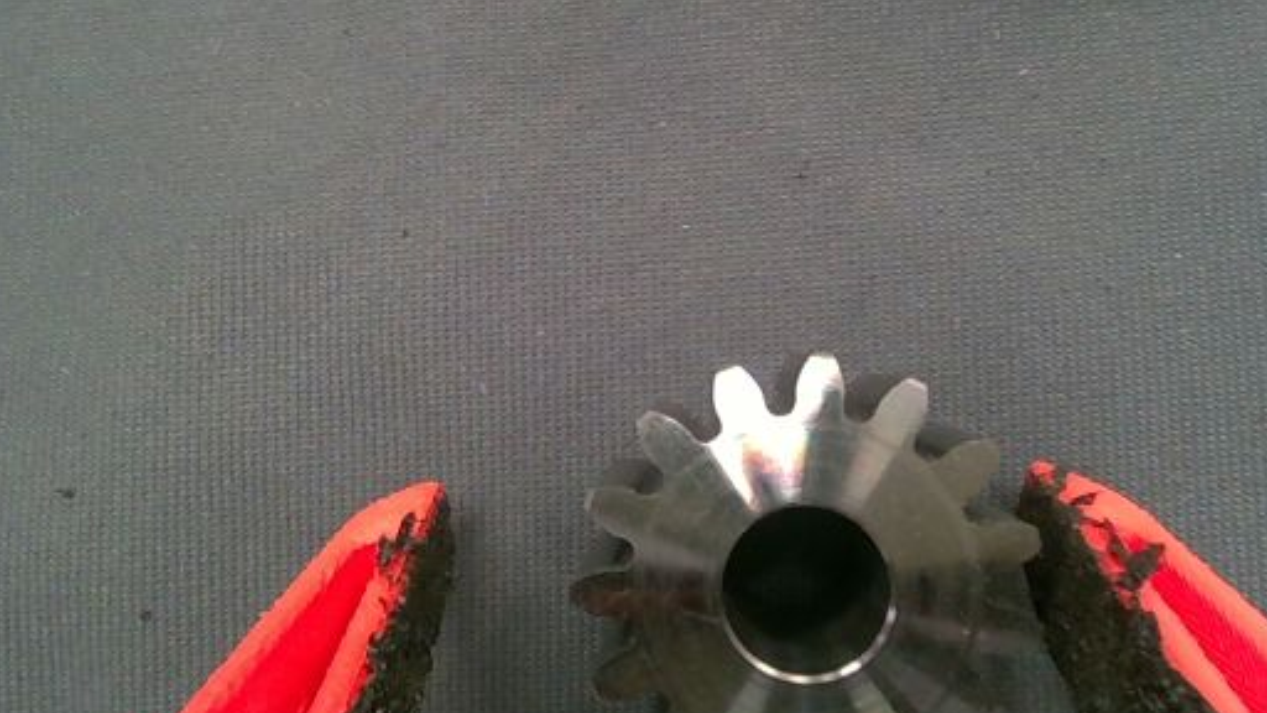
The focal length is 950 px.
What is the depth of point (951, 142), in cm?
10.9
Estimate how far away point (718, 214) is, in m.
0.109
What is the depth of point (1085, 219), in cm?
10.8
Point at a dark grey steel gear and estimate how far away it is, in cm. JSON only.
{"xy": [800, 595], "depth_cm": 9.2}
